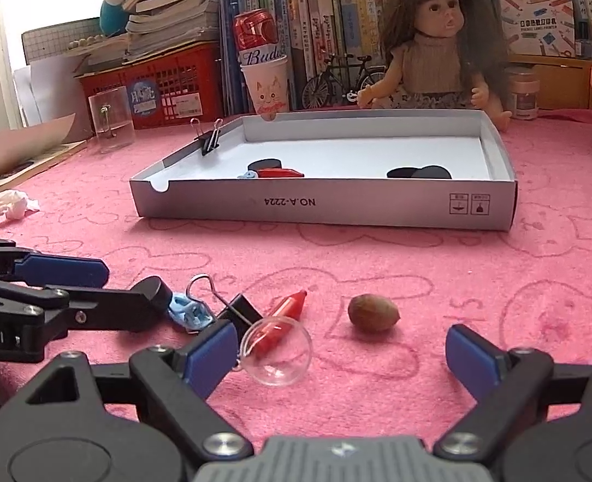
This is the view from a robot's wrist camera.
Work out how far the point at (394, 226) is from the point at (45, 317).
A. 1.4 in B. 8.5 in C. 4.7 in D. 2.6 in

B

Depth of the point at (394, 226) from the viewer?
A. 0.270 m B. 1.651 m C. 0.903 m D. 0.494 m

A

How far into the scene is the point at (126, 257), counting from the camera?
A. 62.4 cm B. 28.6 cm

B

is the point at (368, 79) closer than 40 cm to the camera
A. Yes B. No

B

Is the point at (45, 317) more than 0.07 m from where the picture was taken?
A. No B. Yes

B

